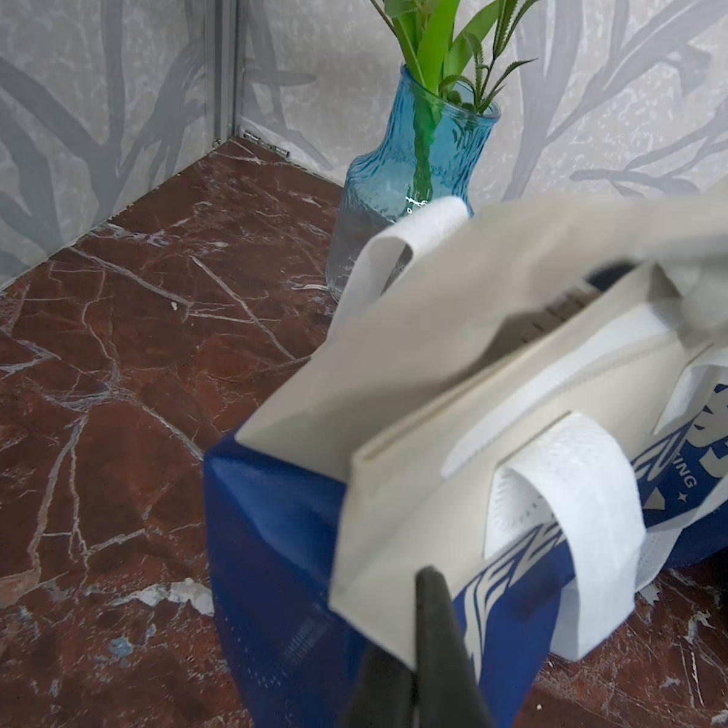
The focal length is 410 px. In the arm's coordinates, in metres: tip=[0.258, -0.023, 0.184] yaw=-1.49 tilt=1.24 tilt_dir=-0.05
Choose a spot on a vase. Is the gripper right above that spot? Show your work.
Vase: pixel (421, 165)
Going straight down, the gripper lands at: (297, 691)
Error right in the image ≈ 0.016 m
Error up in the image ≈ 0.311 m
Image right, in the arm's axes = (cos(yaw), sin(yaw)) = (cos(-1.49), sin(-1.49)) = (0.081, -0.997)
Image up, in the arm's axes = (-sin(yaw), cos(yaw)) = (0.997, 0.081)
Move = error right × image right + error up × image up = 0.016 × (0.081, -0.997) + 0.311 × (0.997, 0.081) = (0.311, 0.009) m
New position = tip + move = (0.258, -0.023) + (0.311, 0.009) = (0.569, -0.014) m
Length of the move = √(0.311² + 0.009²) = 0.311 m
Lined up (within 0.02 m)? 0.311 ≥ 0.02, so no
